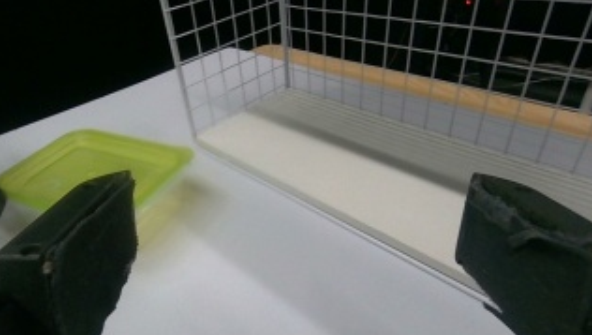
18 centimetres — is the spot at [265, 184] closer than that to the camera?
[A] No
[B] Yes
A
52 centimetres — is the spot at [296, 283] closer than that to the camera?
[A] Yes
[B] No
A
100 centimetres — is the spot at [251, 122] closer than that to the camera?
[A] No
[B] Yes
B
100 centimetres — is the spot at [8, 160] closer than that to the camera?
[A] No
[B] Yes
B
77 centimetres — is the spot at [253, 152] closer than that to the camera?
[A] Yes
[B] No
A
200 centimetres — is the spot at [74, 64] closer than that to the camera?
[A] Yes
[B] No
A
